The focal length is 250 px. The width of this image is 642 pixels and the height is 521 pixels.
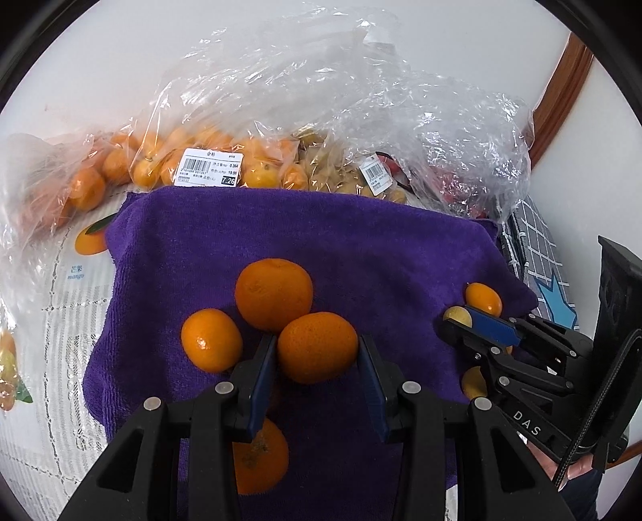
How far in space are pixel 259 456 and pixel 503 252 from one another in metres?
0.35

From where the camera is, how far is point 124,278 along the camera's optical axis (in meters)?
0.10

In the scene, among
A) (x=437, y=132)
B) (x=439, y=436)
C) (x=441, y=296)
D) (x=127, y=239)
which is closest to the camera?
(x=439, y=436)

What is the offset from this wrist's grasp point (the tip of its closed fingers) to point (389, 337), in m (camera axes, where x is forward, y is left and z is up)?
(0.033, -0.050, -0.007)

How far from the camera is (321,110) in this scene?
0.696 ft

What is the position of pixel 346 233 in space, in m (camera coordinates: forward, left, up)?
(0.196, -0.023, 0.036)

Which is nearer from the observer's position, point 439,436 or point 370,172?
point 439,436

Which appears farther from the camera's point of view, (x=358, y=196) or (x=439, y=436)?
(x=358, y=196)

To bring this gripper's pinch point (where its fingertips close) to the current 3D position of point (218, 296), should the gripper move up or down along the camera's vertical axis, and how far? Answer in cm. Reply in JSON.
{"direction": "up", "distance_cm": 2.3}

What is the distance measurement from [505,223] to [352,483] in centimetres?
35.1

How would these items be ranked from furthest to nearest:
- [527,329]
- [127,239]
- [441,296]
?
[441,296]
[527,329]
[127,239]

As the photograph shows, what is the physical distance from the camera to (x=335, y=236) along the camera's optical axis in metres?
0.19

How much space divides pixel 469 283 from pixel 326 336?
17.6 cm

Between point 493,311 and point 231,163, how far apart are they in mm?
261

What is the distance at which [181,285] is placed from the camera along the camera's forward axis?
135 millimetres

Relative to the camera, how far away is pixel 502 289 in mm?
209

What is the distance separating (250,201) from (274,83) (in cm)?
14.1

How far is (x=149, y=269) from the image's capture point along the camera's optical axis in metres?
0.12

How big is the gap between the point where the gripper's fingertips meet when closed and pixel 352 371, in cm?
3.4

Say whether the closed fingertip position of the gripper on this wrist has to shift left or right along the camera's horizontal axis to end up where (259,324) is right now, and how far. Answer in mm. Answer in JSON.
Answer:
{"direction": "left", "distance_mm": 29}

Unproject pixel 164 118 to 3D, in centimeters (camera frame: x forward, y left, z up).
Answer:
(15.6, 13.9, 14.5)

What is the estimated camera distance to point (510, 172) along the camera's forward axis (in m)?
0.21

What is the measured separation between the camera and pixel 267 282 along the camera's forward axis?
12.1cm

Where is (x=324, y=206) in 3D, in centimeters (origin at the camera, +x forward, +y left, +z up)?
(17.8, -0.6, 5.3)

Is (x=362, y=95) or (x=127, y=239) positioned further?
(x=362, y=95)

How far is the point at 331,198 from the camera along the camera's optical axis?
17.8 cm

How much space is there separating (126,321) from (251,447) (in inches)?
3.30
